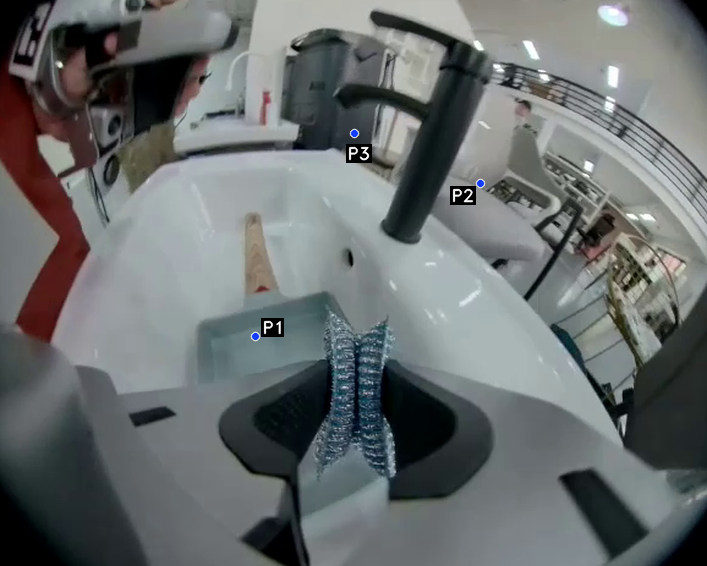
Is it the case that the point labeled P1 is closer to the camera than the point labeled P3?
yep

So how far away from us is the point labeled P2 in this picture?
0.635 m

